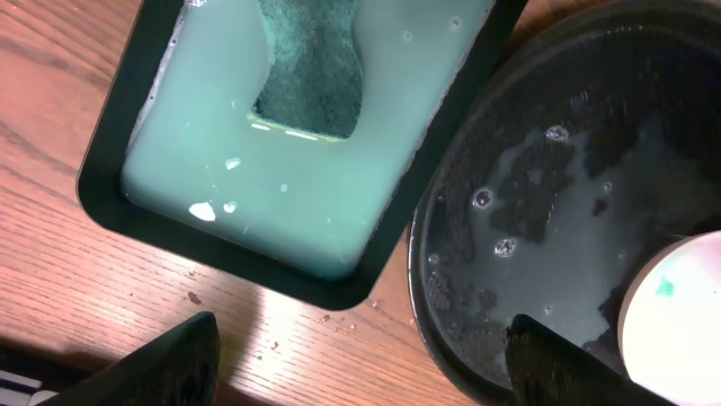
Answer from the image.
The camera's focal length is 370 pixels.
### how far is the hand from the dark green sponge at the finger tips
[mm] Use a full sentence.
The distance from the fingertips to the dark green sponge is 174 millimetres.

